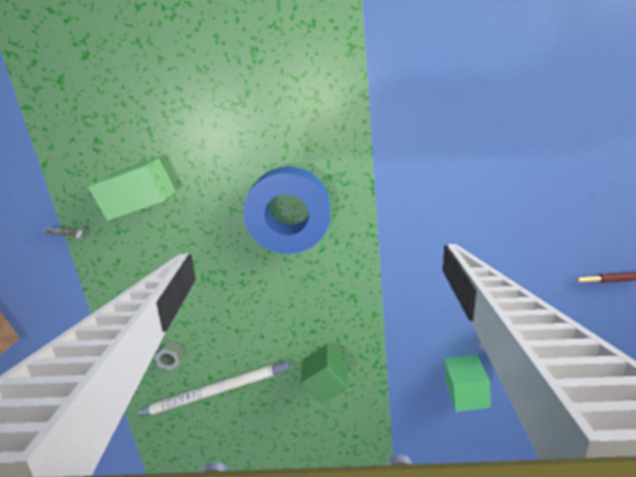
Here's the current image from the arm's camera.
- You're looking through the wrist camera. How would you move to aim straight at the pen at (217,387), in inches? Return JSON. Positive means right and up.
- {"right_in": -3.6, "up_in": -7.5}
- You're looking through the wrist camera. How would you move to aim straight at the block at (467,382), in inches? Return JSON. Positive means right and up.
- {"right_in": 4.6, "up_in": -6.5}
- You're looking through the wrist camera. How would you move to aim straight at the nut, in inches? Return JSON. Use signs: + is right and up.
- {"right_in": -5.3, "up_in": -6.5}
- You're looking through the wrist camera. How would you move to aim straight at the block at (323,374), in inches? Return JSON. Count right and up as positive.
- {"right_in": 0.0, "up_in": -6.1}
- In the photo, does the roll of tape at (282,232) appear to the left of the hand? Return JSON.
- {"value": true}
- Relative to the gripper, is the bolt at (73,233) on the left? Return JSON.
- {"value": true}
- If I want the fingers aimed exactly at the spot at (464,36), how do I shift them without going forward, in inches? Return JSON. Use signs: + is right and up.
- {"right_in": 3.8, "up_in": 3.8}
- Estimate the gripper-frame move that brings the fingertips to the spot at (494,130). Measure in inches. Return JSON. Count right and up and forward as positive.
- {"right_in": 4.9, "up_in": 1.3, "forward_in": 4.8}
